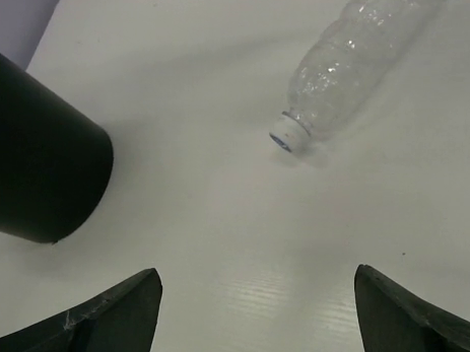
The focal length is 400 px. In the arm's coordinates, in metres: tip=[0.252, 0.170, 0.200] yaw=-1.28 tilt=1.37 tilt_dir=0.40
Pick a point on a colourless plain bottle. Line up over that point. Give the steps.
Colourless plain bottle: pixel (387, 13)
Where the gripper would land: (375, 348)
Gap right in the image ≈ 0.059 m
Gap up in the image ≈ 0.259 m
Image right, in the arm's axes = (cos(yaw), sin(yaw)) = (cos(-1.28), sin(-1.28)) = (0.287, -0.958)
Image up, in the arm's axes = (-sin(yaw), cos(yaw)) = (0.958, 0.287)
Move = gap right × image right + gap up × image up = 0.059 × (0.287, -0.958) + 0.259 × (0.958, 0.287) = (0.265, 0.018) m
New position = tip + move = (0.252, 0.170) + (0.265, 0.018) = (0.517, 0.188) m
Distance to move = √(0.265² + 0.018²) = 0.266 m
Lined up before the move (within 0.02 m)? 0.266 ≥ 0.02, so no
